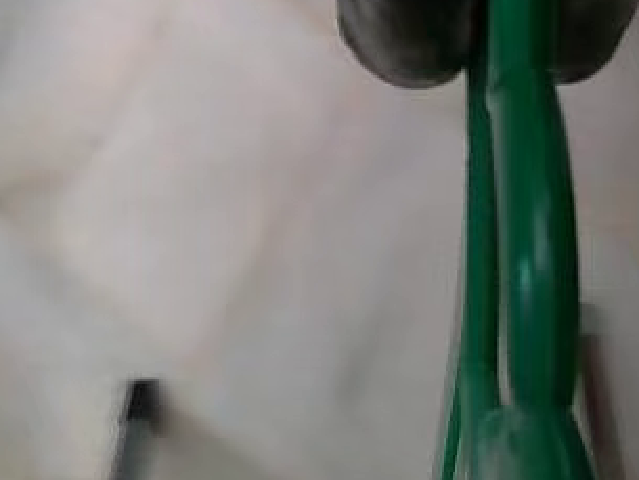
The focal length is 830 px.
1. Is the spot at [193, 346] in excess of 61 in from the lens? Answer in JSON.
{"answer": false}
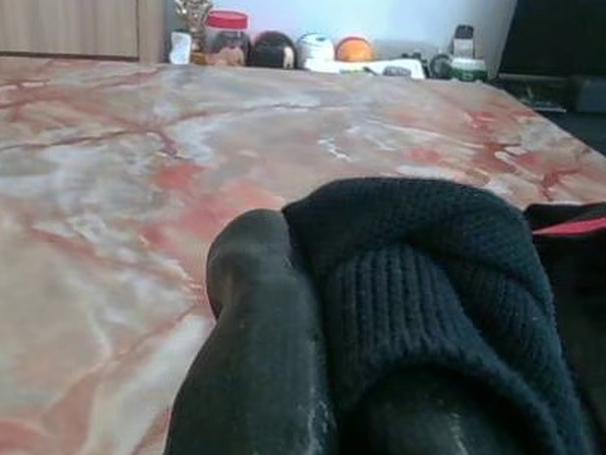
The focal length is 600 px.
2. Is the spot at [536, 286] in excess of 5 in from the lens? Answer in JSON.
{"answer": false}
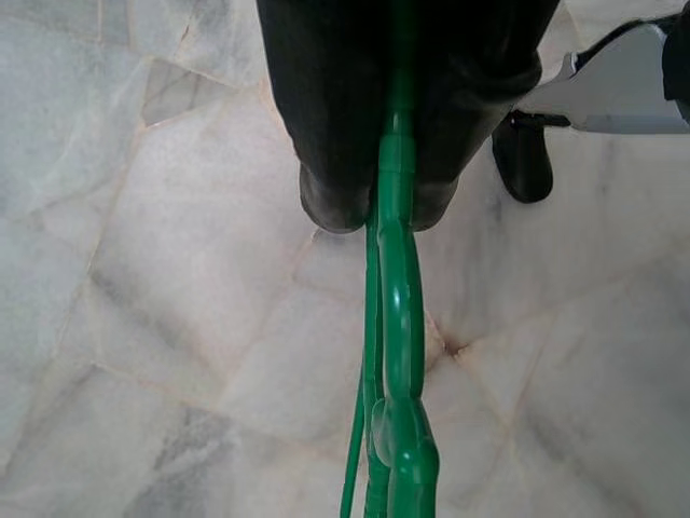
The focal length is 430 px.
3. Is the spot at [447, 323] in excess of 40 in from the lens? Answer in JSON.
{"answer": false}
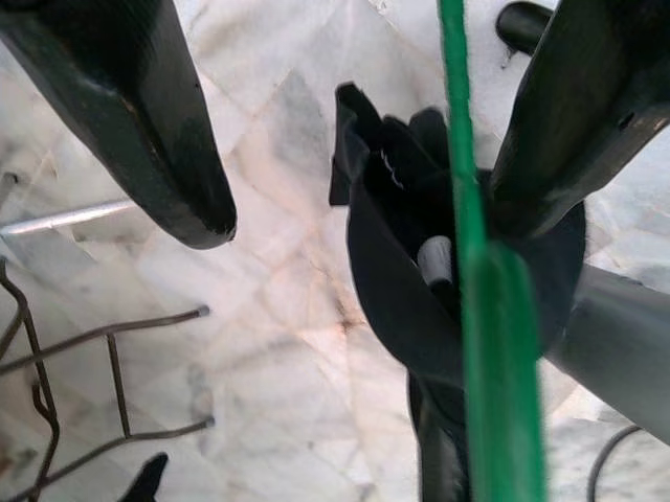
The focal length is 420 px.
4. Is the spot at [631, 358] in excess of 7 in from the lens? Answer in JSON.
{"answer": true}
